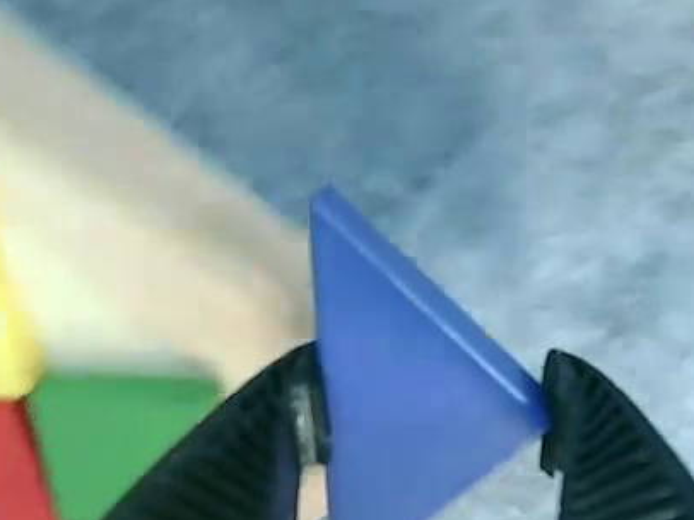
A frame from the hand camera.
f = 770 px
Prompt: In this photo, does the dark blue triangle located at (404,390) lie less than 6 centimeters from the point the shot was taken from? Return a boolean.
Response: False

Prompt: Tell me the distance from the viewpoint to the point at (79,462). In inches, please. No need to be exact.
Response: Approximately 6 inches

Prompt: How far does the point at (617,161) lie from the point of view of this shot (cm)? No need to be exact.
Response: Approximately 13 centimeters

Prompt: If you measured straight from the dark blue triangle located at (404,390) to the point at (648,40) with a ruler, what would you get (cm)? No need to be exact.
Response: Approximately 7 centimeters

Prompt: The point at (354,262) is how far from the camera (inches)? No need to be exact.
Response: Approximately 4 inches

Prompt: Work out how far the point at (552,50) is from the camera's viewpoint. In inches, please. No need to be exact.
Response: Approximately 5 inches

